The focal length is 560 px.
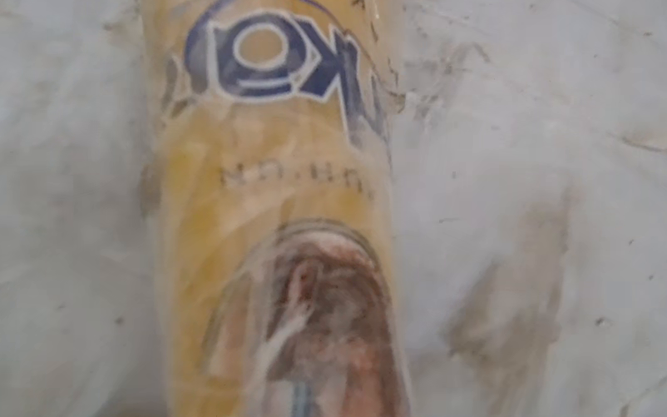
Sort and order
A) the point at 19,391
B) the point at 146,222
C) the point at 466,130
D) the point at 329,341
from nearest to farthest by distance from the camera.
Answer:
the point at 329,341 → the point at 19,391 → the point at 146,222 → the point at 466,130

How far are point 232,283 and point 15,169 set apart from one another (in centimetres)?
9.1

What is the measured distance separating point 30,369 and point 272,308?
7.5 cm

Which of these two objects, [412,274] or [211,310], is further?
[412,274]

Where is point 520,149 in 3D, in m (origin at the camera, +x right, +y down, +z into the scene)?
(0.050, -0.014, 0.154)

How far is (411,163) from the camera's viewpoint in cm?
14.8

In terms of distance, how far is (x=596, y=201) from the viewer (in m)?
0.149

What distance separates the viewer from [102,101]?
14.7cm

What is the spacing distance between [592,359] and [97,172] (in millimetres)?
126

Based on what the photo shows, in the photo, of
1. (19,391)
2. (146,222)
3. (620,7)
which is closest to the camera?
(19,391)

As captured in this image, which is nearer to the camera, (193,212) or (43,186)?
(193,212)

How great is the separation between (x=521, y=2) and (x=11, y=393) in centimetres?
17.0

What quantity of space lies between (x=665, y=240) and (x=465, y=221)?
5.4 cm

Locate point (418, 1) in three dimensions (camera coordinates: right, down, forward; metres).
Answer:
(0.025, -0.057, 0.175)

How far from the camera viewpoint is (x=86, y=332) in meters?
0.120

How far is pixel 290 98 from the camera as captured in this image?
8.9 cm

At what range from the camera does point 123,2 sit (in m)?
0.163

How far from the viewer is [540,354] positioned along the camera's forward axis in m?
0.128

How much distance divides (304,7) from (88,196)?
0.231ft

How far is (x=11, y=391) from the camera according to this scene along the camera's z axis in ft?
0.371

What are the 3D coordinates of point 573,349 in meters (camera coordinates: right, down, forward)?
(0.056, 0.032, 0.130)

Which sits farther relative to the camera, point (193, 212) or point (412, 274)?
point (412, 274)

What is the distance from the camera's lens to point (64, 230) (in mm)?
131
